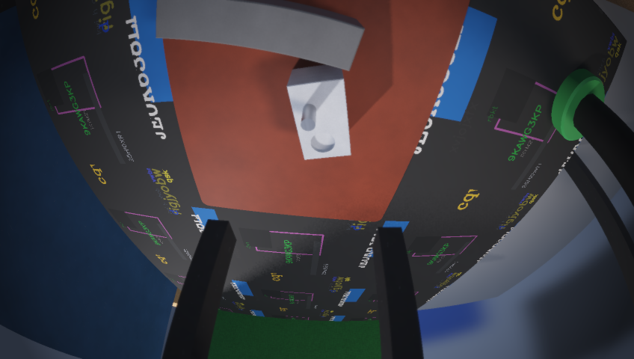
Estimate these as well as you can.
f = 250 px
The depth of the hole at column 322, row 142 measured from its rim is 4mm.
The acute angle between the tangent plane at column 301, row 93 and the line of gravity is 90°.
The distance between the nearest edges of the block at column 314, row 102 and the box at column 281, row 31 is 9mm.
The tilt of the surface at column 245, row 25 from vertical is 90°.
